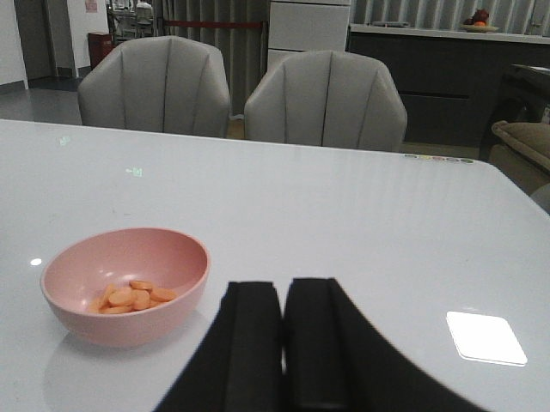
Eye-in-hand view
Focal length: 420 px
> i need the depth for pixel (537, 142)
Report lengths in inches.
53.7 inches.
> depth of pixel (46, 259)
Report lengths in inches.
Around 18.3 inches.
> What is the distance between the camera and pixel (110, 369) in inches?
Depth: 13.1 inches.
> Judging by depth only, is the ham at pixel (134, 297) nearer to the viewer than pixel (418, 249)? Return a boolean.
true
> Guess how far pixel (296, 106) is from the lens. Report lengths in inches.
Its depth is about 51.8 inches.
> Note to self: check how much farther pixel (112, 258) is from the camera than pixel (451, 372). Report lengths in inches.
It's 2.4 inches farther away.
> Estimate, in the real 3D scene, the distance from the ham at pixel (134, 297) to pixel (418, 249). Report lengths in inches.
The distance is about 13.5 inches.
